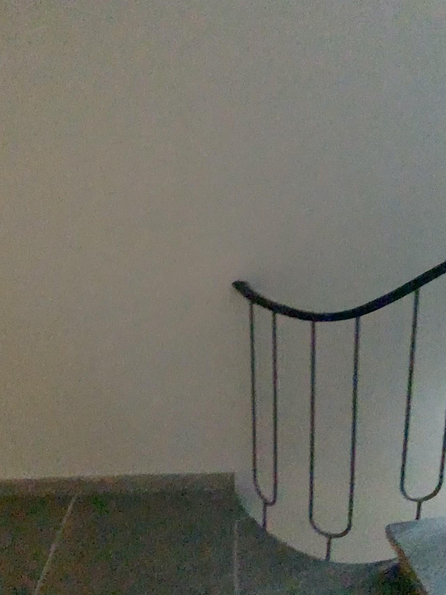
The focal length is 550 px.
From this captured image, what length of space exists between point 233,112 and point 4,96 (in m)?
0.79

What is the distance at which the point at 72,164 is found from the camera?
1956mm

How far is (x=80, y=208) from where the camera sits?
2008 mm

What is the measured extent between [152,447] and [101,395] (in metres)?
0.31

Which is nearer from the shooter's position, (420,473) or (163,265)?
(163,265)

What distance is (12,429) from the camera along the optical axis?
7.55 ft

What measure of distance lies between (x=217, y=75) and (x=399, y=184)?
29.5 inches

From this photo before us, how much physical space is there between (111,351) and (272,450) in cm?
78

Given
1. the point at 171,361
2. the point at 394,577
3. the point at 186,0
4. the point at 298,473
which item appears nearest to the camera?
the point at 186,0

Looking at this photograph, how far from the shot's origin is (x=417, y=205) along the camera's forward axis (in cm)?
200

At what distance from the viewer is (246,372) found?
221 centimetres

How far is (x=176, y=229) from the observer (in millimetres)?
2034

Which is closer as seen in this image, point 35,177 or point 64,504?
point 35,177

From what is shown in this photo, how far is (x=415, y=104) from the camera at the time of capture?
6.20 ft

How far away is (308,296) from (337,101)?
2.34ft

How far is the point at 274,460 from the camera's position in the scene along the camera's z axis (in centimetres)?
231

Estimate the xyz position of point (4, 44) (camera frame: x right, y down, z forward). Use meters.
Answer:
(-0.73, -0.85, 1.83)

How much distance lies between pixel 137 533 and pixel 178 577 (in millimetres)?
274

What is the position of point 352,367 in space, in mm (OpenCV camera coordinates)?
(517, 276, 2207)

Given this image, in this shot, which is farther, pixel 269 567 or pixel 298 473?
pixel 298 473

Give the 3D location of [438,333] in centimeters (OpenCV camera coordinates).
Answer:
(83, 14, 214)

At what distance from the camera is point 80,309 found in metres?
2.13

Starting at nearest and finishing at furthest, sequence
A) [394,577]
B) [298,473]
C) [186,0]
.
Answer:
[186,0] < [394,577] < [298,473]
